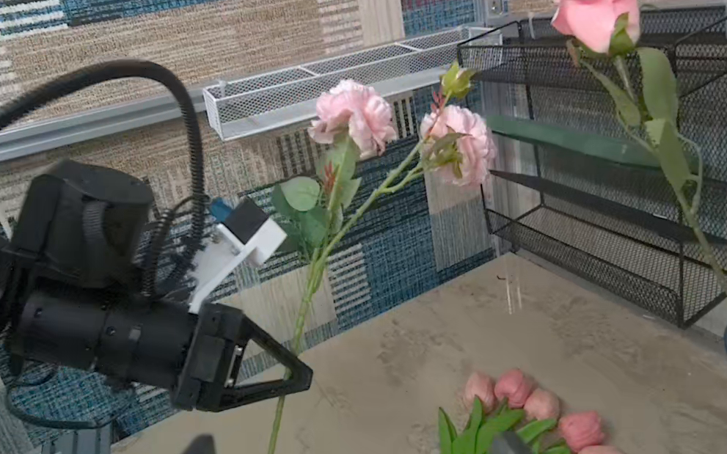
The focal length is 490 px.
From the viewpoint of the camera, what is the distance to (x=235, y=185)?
0.738m

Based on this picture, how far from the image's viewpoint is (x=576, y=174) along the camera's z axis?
2.513 feet

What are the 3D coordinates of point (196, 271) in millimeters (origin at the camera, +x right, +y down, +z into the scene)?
(-127, 30, 377)

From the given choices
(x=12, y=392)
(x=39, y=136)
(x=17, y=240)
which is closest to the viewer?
(x=17, y=240)

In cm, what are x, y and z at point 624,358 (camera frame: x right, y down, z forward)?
(33.7, 15.5, 65.9)

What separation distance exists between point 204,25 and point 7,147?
10.95 inches

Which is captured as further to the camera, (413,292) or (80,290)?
(413,292)

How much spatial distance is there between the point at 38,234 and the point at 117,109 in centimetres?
35.4

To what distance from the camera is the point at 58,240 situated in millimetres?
311

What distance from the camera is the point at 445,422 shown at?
1.986 feet

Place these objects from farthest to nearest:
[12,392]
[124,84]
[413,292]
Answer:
[413,292], [12,392], [124,84]

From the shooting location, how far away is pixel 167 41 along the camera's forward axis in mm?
638

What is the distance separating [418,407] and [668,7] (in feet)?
1.818

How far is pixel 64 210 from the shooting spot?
0.308m

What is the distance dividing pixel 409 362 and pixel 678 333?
36.2cm

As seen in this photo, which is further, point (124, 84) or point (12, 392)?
point (12, 392)

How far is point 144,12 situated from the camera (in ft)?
2.026

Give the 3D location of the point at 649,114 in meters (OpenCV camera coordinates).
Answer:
(0.201, -0.075, 0.347)

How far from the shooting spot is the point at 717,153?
572mm

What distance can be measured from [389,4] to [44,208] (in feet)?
1.982

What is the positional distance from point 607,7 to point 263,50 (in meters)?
0.485

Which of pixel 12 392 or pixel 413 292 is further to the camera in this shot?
pixel 413 292

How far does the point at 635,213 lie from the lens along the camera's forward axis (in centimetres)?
69.2
